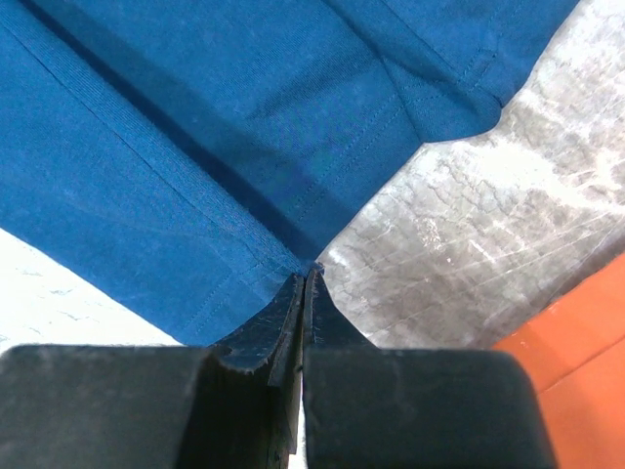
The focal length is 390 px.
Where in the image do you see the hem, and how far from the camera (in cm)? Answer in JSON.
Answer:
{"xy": [192, 169], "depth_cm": 16.5}

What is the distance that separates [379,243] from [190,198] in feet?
0.305

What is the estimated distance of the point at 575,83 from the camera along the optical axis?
0.173 meters

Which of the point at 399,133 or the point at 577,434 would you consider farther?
the point at 399,133

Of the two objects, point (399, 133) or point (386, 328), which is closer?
point (399, 133)

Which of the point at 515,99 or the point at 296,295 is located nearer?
the point at 296,295

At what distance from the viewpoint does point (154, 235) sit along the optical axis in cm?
18.3

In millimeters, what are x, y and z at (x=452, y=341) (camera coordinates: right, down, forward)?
(75, 62, 217)

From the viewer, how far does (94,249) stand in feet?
0.602

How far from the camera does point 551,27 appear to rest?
0.493 feet

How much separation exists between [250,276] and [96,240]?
0.076 metres

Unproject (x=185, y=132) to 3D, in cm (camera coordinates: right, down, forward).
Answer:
(-5.9, -4.4, 16.8)

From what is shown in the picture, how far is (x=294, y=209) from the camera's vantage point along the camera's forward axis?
0.182 m

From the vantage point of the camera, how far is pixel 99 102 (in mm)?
158

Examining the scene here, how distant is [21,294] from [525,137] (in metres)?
0.261

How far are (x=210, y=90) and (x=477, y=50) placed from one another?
4.20 inches

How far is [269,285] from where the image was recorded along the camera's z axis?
0.618ft

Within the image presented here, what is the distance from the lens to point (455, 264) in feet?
0.658
